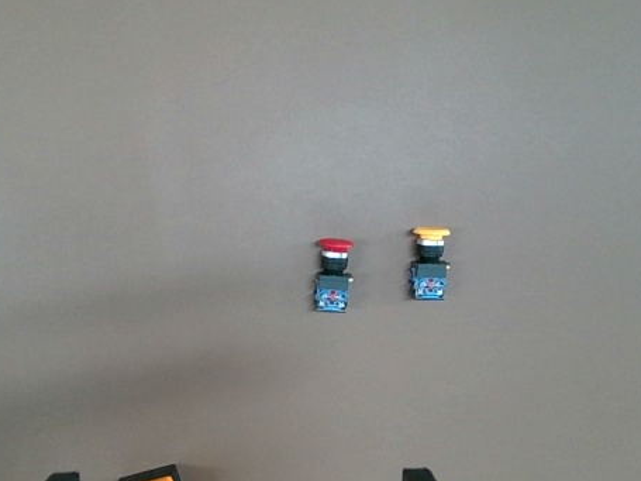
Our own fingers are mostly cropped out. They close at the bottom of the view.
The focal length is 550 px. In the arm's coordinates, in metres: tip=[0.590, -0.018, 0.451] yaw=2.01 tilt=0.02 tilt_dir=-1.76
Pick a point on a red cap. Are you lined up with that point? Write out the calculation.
Red cap: at (335, 244)
Spot straight below the gripper: (269, 291)
Gap right in the image ≈ 0.073 m
Gap up in the image ≈ 0.053 m
Image right, in the arm's axes = (cos(yaw), sin(yaw)) = (cos(2.01), sin(2.01)) = (-0.425, 0.905)
Image up, in the arm's axes = (-sin(yaw), cos(yaw)) = (-0.905, -0.425)
Move = gap right × image right + gap up × image up = 0.073 × (-0.425, 0.905) + 0.053 × (-0.905, -0.425) = (-0.079, 0.044) m
Target = tip + move = (0.590, -0.018) + (-0.079, 0.044) = (0.511, 0.026) m
Distance to move = √((-0.079)² + 0.044²) = 0.090 m
Lined up (within 0.02 m)? 0.090 ≥ 0.02, so no
